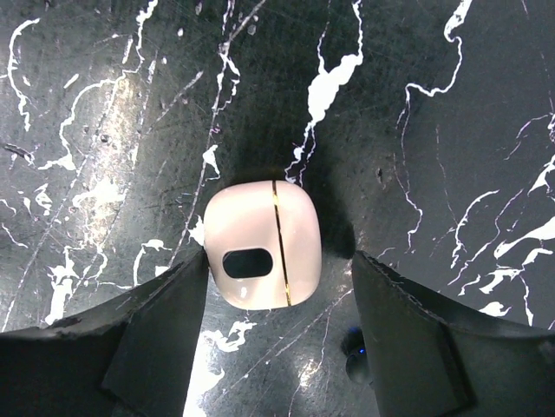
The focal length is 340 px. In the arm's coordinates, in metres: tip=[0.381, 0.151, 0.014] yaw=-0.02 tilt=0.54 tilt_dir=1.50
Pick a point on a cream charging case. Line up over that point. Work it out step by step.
Cream charging case: at (263, 247)
Where the gripper would land: (276, 256)
Offset right in the picture ≈ -0.005 m
Offset up in the picture ≈ 0.014 m
Picture right, in the arm's axes = (cos(yaw), sin(yaw)) = (cos(-0.02), sin(-0.02)) = (1.000, -0.020)
Picture up, in the arm's axes = (-sin(yaw), cos(yaw)) = (0.020, 1.000)
Move = offset right × picture right + offset up × picture up = -0.005 × (1.000, -0.020) + 0.014 × (0.020, 1.000) = (-0.005, 0.014) m
Goal = tip + move = (0.381, 0.151) + (-0.005, 0.014) = (0.376, 0.165) m
Length of the move = √((-0.005)² + 0.014²) = 0.015 m
Lined up before moving (within 0.02 m)? 0.015 < 0.02, so yes
